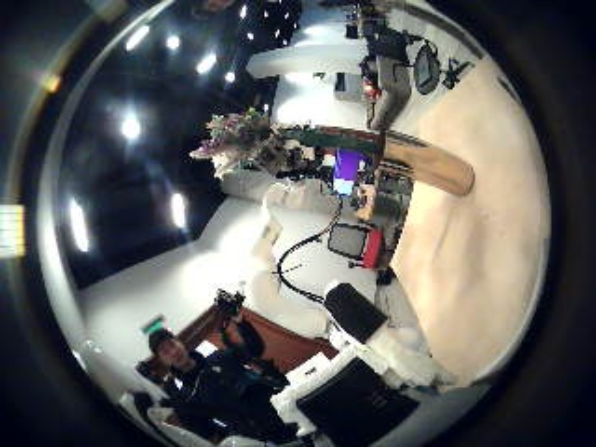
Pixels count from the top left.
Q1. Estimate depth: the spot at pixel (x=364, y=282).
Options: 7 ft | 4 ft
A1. 7 ft

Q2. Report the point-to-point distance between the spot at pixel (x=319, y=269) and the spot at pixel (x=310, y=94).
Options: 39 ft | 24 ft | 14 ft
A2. 14 ft

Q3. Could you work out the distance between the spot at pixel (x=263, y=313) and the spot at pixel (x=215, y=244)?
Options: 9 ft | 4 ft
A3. 9 ft

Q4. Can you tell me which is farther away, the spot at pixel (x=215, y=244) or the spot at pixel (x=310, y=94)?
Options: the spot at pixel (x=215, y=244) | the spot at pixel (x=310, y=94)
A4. the spot at pixel (x=310, y=94)

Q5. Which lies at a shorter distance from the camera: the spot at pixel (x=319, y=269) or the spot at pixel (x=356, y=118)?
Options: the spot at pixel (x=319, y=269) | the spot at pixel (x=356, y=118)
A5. the spot at pixel (x=319, y=269)

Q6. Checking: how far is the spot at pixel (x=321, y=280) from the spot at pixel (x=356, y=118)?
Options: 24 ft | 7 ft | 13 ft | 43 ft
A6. 13 ft

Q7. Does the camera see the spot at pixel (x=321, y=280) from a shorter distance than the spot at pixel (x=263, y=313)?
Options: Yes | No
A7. No

